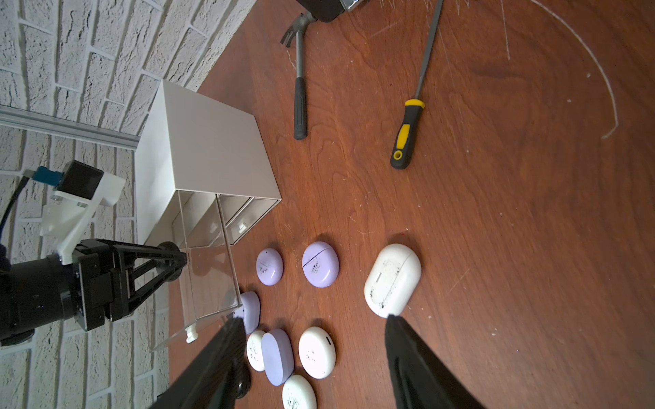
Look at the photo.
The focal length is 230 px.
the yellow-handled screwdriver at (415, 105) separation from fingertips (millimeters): 199
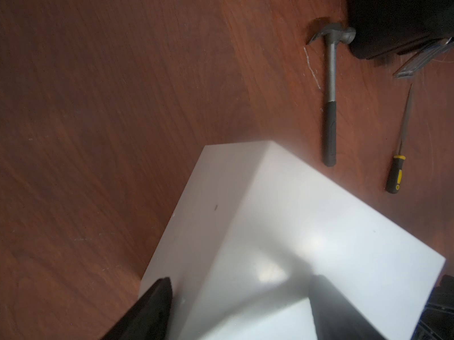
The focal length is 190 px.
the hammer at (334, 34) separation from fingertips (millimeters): 282
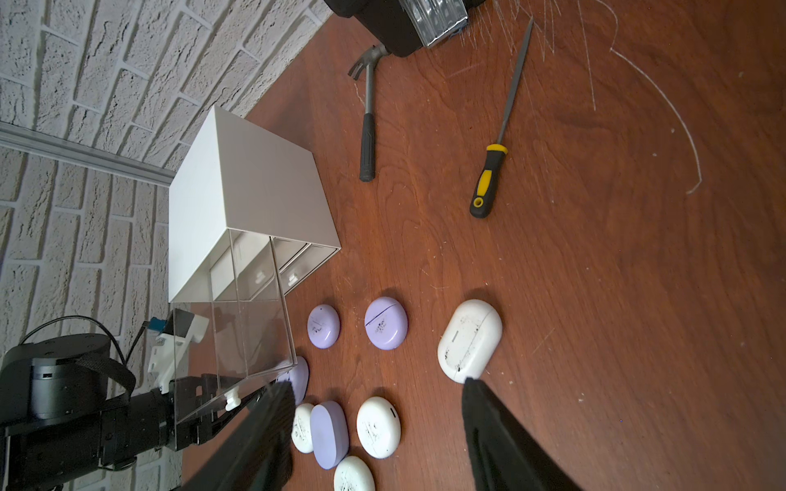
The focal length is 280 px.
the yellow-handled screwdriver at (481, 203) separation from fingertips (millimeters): 188
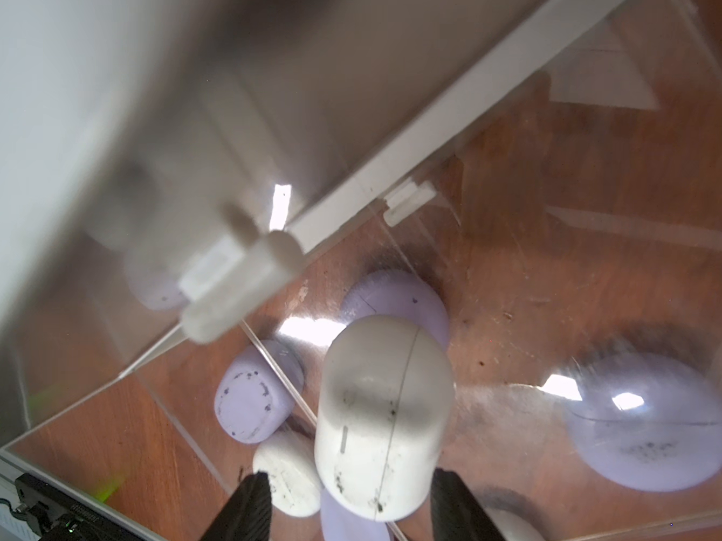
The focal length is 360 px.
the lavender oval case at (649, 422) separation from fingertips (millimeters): 107
